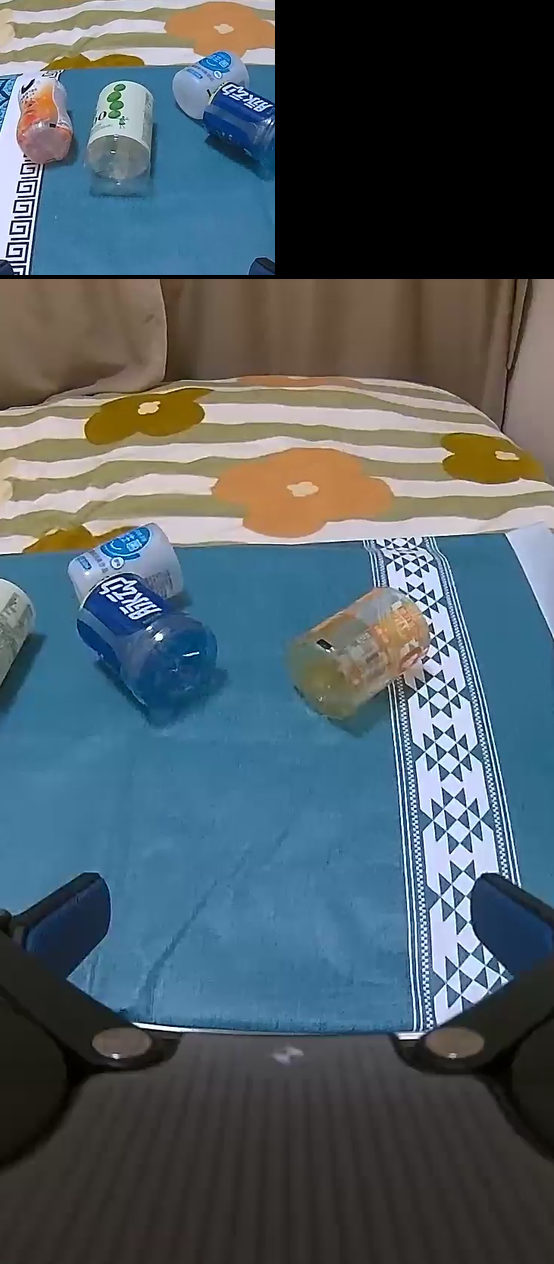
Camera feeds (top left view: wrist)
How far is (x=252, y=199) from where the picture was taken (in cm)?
36.8

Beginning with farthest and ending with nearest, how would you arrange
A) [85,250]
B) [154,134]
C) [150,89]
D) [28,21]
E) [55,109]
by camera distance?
[28,21] → [150,89] → [154,134] → [55,109] → [85,250]

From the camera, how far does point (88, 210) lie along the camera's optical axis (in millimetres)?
366

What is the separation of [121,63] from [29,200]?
0.543 metres

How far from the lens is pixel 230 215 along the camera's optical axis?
0.357m

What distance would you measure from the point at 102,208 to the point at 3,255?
0.350 ft

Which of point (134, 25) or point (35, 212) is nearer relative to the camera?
point (35, 212)

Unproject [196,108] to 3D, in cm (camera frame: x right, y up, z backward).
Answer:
(6.7, 3.3, -42.7)

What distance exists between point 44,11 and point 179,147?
0.815 metres

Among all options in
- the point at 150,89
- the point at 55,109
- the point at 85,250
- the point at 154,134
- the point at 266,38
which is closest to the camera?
the point at 85,250

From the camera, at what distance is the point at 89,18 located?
39.56 inches

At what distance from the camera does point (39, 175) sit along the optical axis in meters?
0.399

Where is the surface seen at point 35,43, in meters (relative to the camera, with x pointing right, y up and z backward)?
(-0.265, 0.252, -0.960)

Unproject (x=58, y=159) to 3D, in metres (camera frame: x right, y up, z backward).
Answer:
(-0.087, -0.024, -0.411)

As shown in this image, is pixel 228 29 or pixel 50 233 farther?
pixel 228 29

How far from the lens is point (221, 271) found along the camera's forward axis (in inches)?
12.42

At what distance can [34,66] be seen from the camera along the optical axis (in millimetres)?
879

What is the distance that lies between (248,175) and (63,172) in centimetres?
19.7

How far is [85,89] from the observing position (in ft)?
1.629

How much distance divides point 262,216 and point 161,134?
0.148 m

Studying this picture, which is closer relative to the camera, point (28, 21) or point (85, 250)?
point (85, 250)

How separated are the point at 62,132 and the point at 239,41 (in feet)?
2.109

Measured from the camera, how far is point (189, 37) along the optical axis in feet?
2.999
